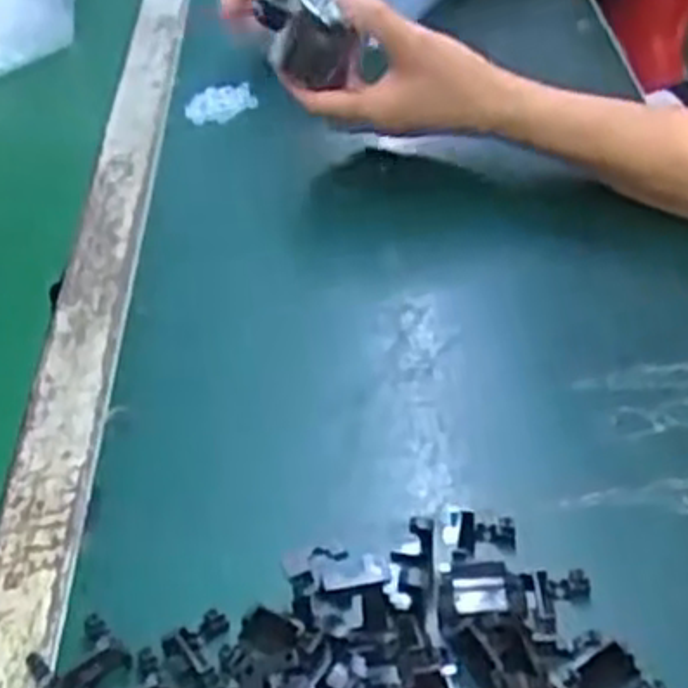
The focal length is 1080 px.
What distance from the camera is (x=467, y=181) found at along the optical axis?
713 mm

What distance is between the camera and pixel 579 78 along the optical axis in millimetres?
1027

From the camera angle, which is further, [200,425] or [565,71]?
[565,71]

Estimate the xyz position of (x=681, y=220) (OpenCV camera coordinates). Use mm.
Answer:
(200, -73, 646)

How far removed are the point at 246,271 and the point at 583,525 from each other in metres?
0.265

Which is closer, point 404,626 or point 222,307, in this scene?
point 404,626

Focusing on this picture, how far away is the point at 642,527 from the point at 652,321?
13.8cm

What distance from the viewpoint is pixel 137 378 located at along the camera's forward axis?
583mm

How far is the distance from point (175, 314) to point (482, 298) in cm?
17.3

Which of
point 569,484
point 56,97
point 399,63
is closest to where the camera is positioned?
point 569,484

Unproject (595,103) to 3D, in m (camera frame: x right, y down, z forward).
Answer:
(0.149, -0.143, 0.639)

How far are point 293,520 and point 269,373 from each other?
0.105m

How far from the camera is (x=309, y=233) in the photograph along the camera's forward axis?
0.696 metres

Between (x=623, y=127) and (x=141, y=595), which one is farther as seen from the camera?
(x=623, y=127)

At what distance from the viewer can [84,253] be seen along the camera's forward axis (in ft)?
2.180

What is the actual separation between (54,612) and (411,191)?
0.373 meters

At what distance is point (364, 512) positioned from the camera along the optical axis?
1.652ft

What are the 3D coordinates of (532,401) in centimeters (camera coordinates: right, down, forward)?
(9.5, 2.8, 55.3)

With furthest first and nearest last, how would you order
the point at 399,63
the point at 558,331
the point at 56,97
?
the point at 56,97 → the point at 399,63 → the point at 558,331

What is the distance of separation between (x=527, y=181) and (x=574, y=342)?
165mm

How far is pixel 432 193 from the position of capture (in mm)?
711

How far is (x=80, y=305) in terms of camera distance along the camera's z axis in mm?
627

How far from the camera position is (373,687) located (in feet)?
1.390
